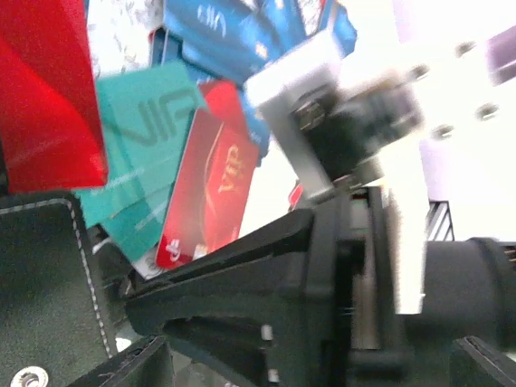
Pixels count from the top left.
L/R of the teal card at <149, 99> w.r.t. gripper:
left
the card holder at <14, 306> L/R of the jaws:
left
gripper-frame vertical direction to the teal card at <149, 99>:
up
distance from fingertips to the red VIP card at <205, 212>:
13.7 cm
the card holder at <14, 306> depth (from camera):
12.1 cm
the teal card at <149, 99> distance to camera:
18.7 cm
